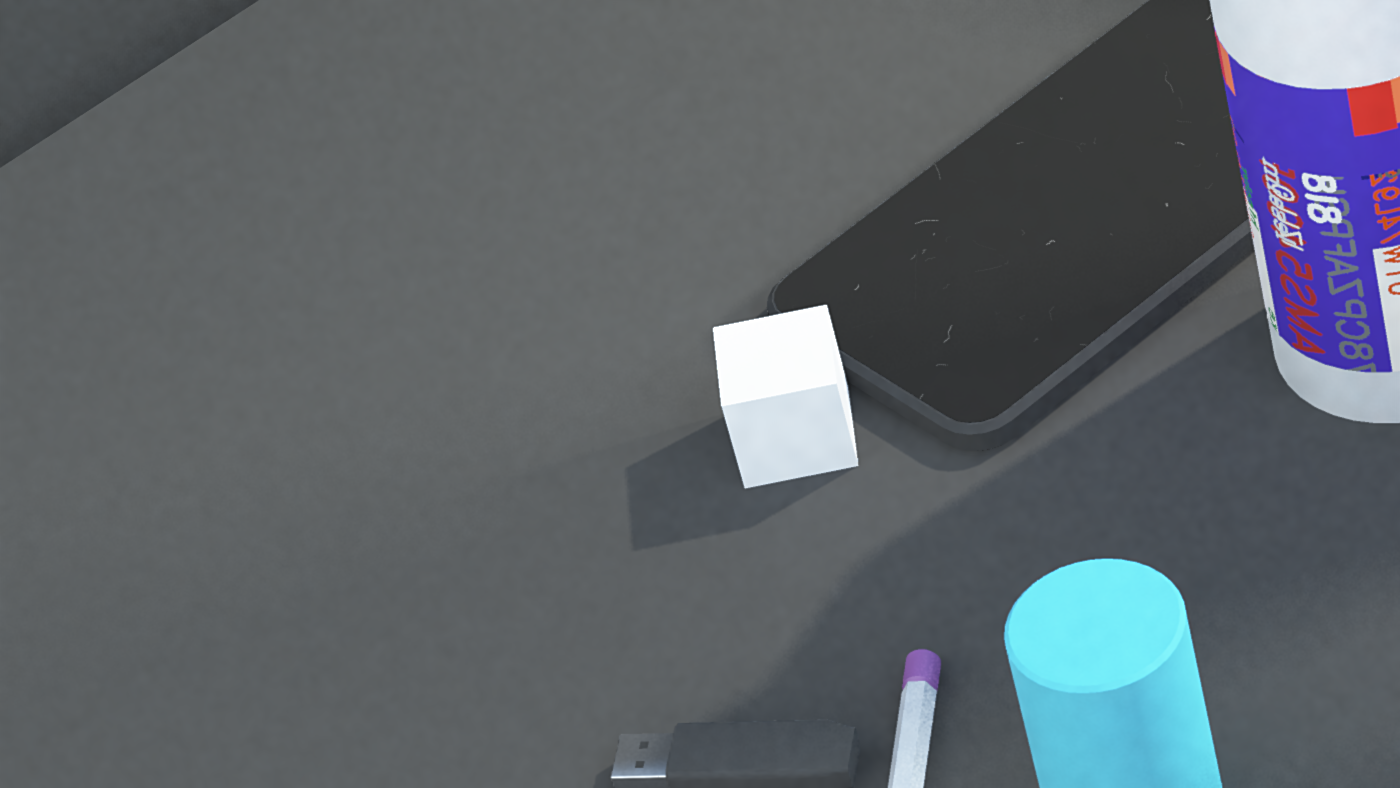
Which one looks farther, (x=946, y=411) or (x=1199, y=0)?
(x=1199, y=0)

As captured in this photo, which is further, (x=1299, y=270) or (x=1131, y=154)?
(x=1131, y=154)

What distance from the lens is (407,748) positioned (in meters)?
1.117

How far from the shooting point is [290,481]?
1183 millimetres

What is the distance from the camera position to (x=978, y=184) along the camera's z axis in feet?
3.920

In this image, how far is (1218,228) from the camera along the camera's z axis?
3.833 ft

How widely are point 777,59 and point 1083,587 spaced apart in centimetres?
26.1

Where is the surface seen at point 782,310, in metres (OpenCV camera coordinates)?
(0.018, -0.018, 1.178)

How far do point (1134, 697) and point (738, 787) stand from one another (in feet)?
0.350

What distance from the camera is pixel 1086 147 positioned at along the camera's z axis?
1196 mm

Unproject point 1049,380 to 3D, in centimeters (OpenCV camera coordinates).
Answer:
(7.5, -0.3, 114.5)

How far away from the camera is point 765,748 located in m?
1.084

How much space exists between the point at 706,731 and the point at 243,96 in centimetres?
26.4

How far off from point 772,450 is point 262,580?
0.115m

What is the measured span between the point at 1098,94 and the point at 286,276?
0.628ft

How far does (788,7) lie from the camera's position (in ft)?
4.156

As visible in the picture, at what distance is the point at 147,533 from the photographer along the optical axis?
1.181 m

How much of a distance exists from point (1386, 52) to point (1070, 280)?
0.129m

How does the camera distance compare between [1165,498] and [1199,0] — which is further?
[1199,0]

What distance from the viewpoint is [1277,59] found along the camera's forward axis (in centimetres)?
106.3

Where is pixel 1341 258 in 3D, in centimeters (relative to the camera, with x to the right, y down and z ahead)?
(13.1, -2.8, 109.6)
